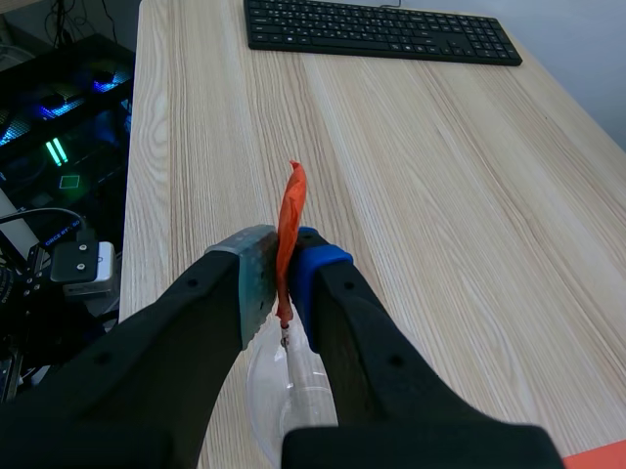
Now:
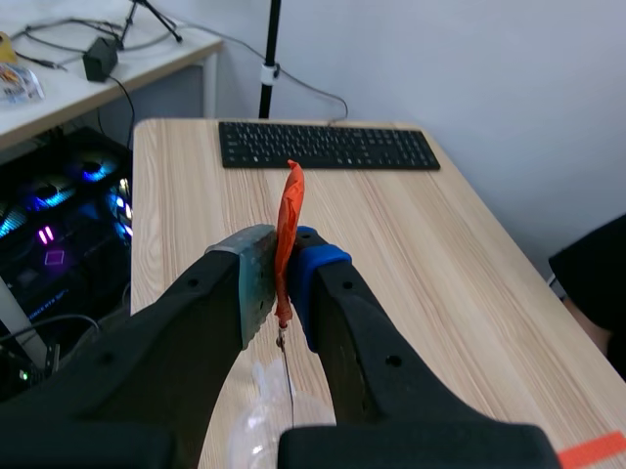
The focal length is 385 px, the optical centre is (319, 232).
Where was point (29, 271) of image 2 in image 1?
[43, 194]
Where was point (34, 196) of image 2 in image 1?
[39, 106]
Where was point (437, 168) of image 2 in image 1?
[518, 63]
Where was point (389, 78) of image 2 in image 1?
out of view
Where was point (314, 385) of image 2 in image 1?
hidden
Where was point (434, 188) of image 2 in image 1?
[515, 85]
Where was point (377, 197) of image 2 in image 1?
[443, 91]
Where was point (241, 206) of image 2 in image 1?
[271, 91]
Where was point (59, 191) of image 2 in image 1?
[66, 101]
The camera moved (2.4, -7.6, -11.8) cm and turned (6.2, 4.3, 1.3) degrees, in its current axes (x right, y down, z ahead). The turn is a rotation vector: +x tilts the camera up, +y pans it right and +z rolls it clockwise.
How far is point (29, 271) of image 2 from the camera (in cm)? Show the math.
Same point in image 1: (43, 194)
Lens distortion: small
With the camera's turn undone = (43, 194) rotated by (-6.2, -4.3, -1.3) degrees = (-2, 242)
Disparity in x = -2 - 29 = -31 px
Pixels from centre = -2 - 319 = -321 px
Depth = (focal length · move right - pixels from centre · move ahead) / disparity = (385 · 2.4 - (-321) · (-11.8)) / (-31) = (924 - 3787.8) / (-31) = -2863.8 / (-31) = 92.4 cm
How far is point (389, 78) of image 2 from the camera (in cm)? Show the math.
Same point in image 1: out of view, so can't triangulate
Depth ≈ 81.5 cm
